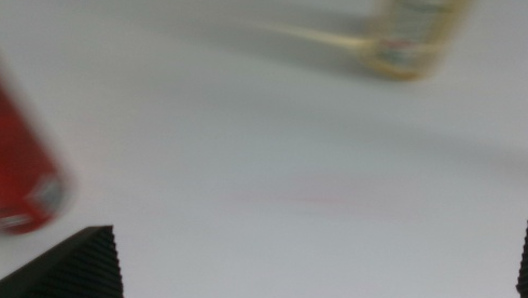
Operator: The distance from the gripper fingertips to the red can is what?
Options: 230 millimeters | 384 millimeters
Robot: 230 millimeters
